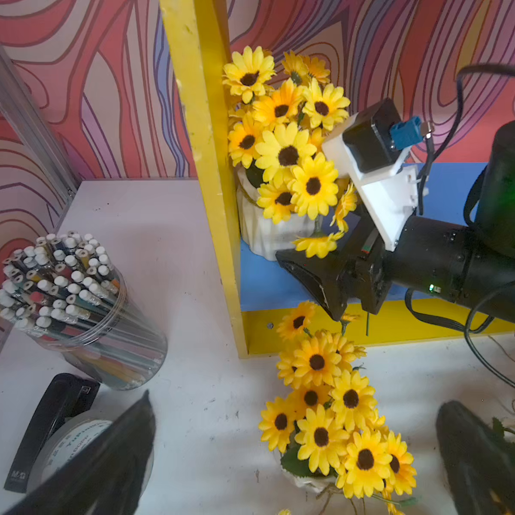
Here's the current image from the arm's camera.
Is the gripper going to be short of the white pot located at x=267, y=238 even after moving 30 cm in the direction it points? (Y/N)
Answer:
N
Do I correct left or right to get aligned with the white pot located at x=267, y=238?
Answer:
left
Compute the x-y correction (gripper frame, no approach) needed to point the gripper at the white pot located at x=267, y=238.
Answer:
left 2.5 cm; down 2.8 cm
